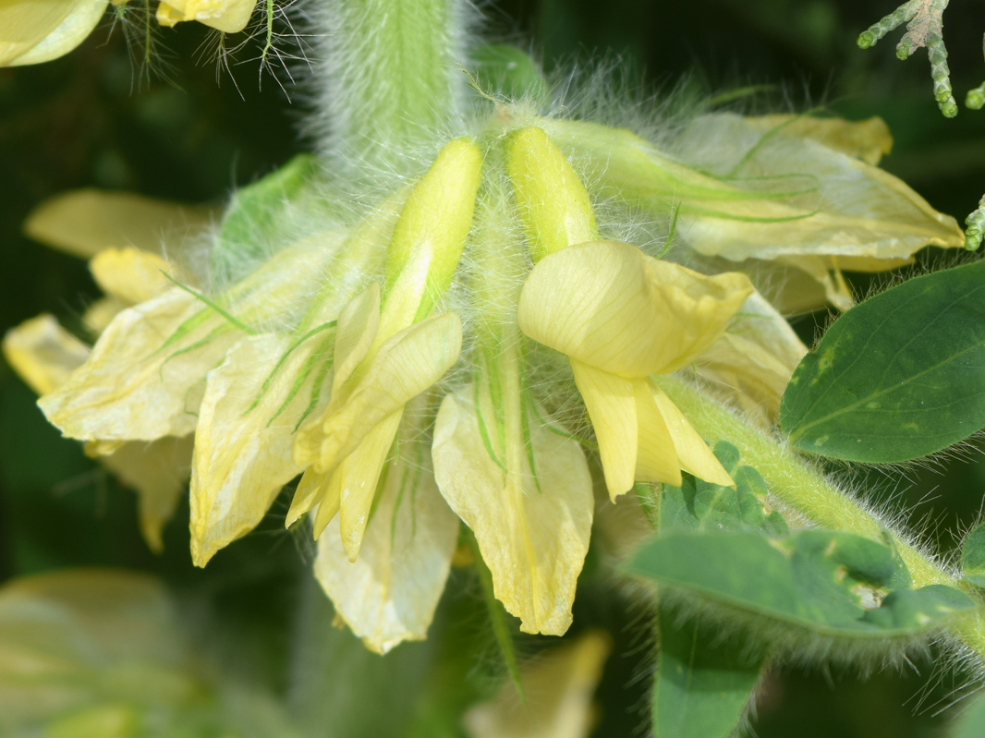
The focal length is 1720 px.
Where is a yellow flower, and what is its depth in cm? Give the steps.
Location: (771, 194)
Edge pixels: (545, 125), (964, 237)
Size in the image = sqrt((964 - 545)**2 + (237 - 125)**2) = 434 px
Physical size ~ 2.6 cm
Distance = focal length * physical size / size in the image = 1720 * 2.6 / 434 = 10.3 cm
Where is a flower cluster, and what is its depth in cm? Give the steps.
Location: (470, 347)
Edge pixels: (65, 433), (950, 221)
Size in the image = sqrt((950 - 65)**2 + (433 - 221)**2) = 910 px
Physical size ~ 5.3 cm
Distance = focal length * physical size / size in the image = 1720 * 5.3 / 910 = 10.0 cm
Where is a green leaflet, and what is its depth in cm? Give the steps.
Location: (797, 580)
Edge pixels: (638, 553), (970, 606)
Size in the image = sqrt((970 - 638)**2 + (606 - 553)**2) = 336 px
Physical size ~ 1.7 cm
Distance = focal length * physical size / size in the image = 1720 * 1.7 / 336 = 8.7 cm
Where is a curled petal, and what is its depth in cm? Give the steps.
Location: (519, 510)
Edge pixels: (464, 393), (570, 621)
Size in the image = sqrt((570 - 464)**2 + (621 - 393)**2) = 251 px
Physical size ~ 1.4 cm
Distance = focal length * physical size / size in the image = 1720 * 1.4 / 251 = 9.6 cm
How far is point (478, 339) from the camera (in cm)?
10.0
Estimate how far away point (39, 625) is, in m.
0.14
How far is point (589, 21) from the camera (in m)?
0.14
